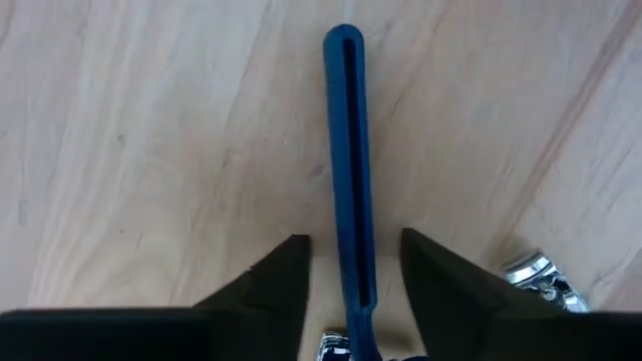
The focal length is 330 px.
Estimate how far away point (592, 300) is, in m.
0.10
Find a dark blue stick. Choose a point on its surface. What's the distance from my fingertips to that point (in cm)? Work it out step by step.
Where the fingertips would meet: pixel (353, 240), depth ≈ 11.0 cm
Dark blue stick: pixel (349, 171), depth ≈ 8.8 cm
Forward = object depth − fingertip depth = 8.8 − 11.0 = -2.2 cm
Right of the fingertips ≈ -0.3 cm
Down from the fingertips ≈ -2.2 cm
Straight-line distance = √(forward² + right² + down²) = √((-2.2)² + (-0.3)² + (-2.2)²) = 3.1 cm
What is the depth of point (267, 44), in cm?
8.2
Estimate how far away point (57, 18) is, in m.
0.08
